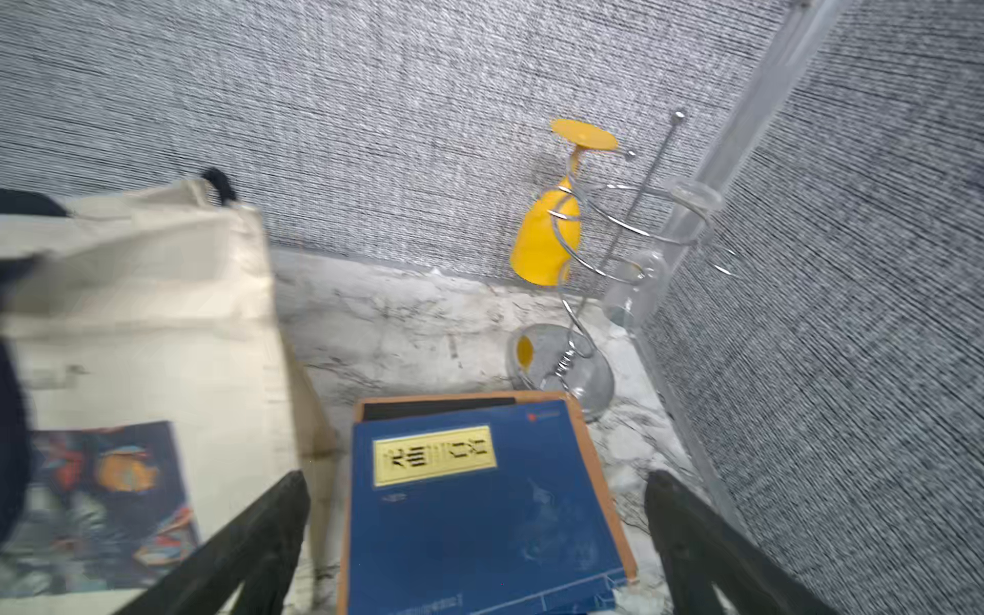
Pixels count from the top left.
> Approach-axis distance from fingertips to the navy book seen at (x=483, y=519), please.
Looks like 9.6 cm.
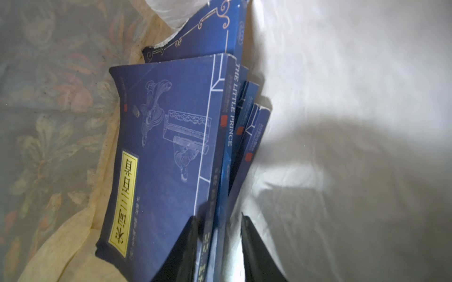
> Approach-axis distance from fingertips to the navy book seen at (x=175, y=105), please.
Looks like 4.8 cm.
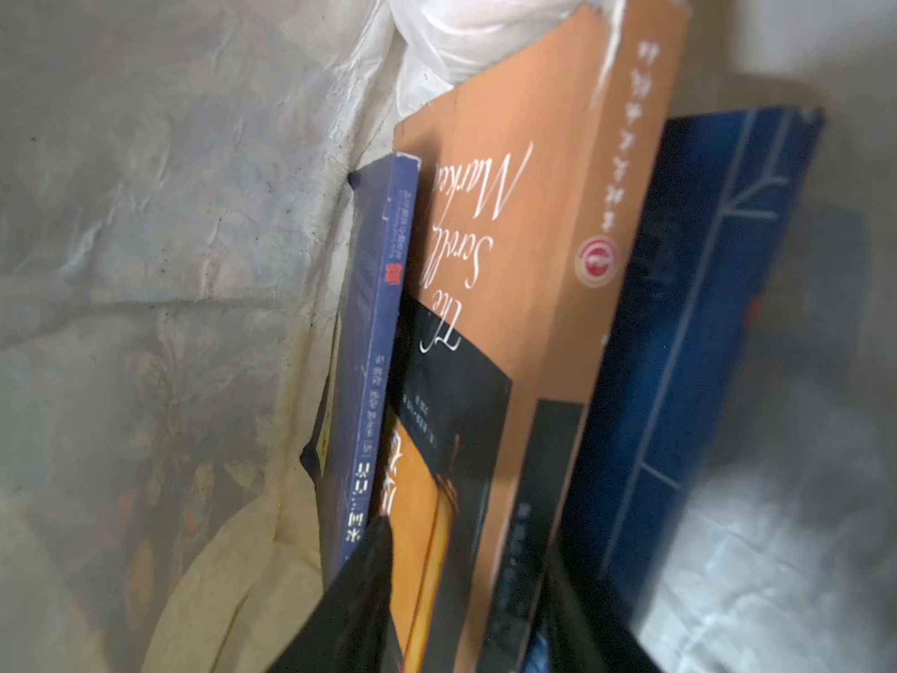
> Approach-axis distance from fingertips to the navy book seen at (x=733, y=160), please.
Looks like 1.1 cm.
